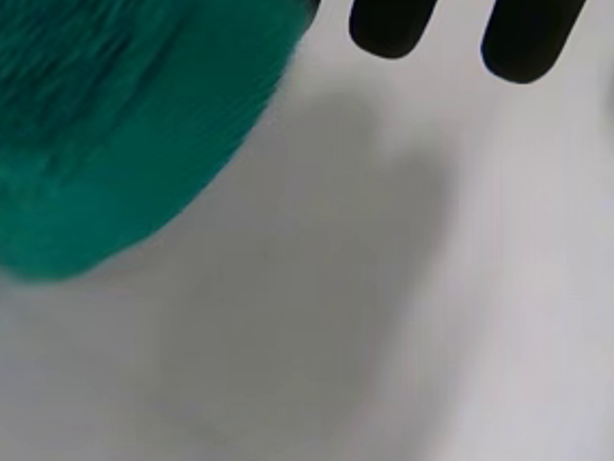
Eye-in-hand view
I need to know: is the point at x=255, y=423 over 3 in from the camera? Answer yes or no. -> yes
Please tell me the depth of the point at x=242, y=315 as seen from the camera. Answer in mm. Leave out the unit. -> 171
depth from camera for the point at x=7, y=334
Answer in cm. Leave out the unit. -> 15.2
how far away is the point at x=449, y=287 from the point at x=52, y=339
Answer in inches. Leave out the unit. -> 3.5
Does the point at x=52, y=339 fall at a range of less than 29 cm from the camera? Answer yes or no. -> yes
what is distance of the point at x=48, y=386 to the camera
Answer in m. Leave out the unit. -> 0.152
